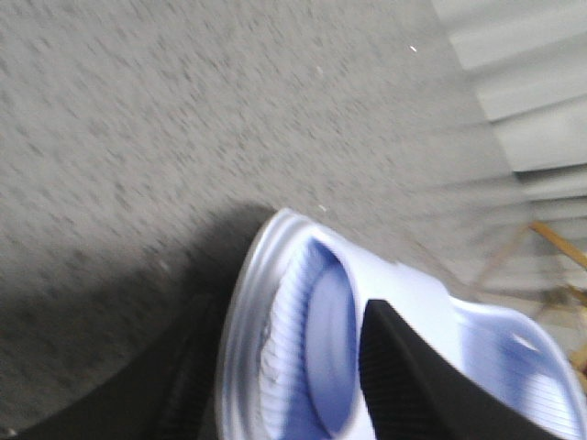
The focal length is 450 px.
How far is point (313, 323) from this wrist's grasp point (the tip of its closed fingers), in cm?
6.3

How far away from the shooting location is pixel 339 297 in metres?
0.180

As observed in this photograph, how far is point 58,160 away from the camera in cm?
12.9

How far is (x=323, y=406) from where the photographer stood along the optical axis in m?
0.159

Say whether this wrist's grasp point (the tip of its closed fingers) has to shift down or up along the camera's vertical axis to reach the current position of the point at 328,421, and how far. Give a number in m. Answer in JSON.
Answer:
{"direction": "down", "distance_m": 0.041}

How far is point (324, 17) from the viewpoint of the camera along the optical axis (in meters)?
0.276

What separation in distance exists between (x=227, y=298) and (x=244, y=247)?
0.023 m

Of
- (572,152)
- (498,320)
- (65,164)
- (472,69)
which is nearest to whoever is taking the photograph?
(65,164)

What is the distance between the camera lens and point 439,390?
76mm

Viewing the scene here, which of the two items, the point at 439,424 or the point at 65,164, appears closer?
the point at 439,424

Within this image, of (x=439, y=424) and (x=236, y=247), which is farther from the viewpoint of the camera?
(x=236, y=247)

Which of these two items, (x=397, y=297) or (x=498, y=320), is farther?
(x=498, y=320)

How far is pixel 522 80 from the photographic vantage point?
602mm

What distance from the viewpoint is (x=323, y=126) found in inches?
10.15

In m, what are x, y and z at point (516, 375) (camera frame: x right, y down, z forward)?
(0.123, 0.096, 0.253)

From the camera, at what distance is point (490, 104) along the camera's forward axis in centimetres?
64.1

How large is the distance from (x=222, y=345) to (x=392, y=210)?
8.32 inches

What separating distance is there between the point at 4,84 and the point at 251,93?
10.6cm

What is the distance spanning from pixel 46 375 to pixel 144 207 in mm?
56

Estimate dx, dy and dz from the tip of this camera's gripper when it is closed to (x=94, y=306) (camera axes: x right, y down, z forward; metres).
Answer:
(-0.057, -0.003, 0.015)

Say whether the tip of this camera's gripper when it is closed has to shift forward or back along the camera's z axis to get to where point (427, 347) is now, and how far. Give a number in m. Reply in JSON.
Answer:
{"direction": "back", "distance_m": 0.026}

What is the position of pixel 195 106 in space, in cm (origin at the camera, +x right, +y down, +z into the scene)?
(-3.8, -3.7, 17.6)

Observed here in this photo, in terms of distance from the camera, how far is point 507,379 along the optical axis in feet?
0.829

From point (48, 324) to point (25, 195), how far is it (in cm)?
3.4

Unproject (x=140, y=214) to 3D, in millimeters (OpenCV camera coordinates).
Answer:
(-50, 4, 149)

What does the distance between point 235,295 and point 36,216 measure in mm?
61

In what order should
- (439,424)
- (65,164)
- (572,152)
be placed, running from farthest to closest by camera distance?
1. (572,152)
2. (65,164)
3. (439,424)
